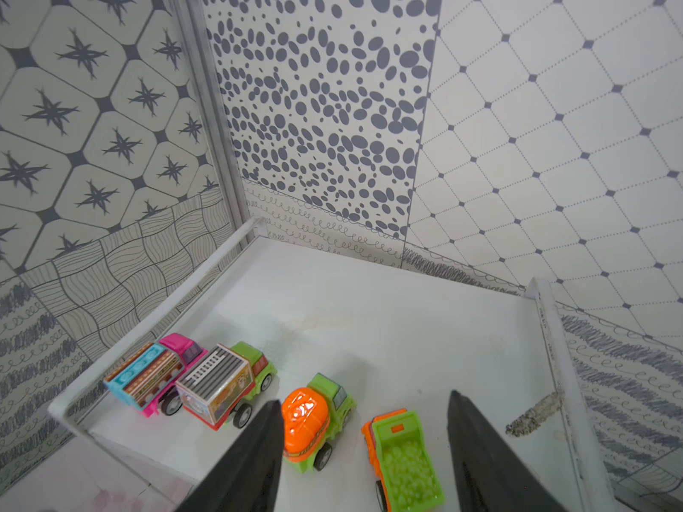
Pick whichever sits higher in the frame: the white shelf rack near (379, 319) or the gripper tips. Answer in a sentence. In the frame, the white shelf rack near (379, 319) appears higher than the gripper tips.
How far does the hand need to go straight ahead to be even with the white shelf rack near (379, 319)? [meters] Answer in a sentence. The remaining forward travel before the fingers are even with the white shelf rack near (379, 319) is 0.129 m.
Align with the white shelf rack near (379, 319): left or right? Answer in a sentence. Horizontally, the white shelf rack near (379, 319) is offset from the gripper to the right.
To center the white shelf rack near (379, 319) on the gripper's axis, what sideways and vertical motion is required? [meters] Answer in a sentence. It's 0.012 m right and 0.068 m down in the gripper's frame.
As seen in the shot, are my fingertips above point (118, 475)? Yes.
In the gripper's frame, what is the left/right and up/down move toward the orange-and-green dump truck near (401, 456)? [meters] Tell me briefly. You'd move 0.018 m right and 0.063 m down.
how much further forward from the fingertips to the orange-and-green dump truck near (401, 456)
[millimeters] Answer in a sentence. The orange-and-green dump truck near (401, 456) lies ahead of the gripper tips, along the gripper axis, by 24 mm.
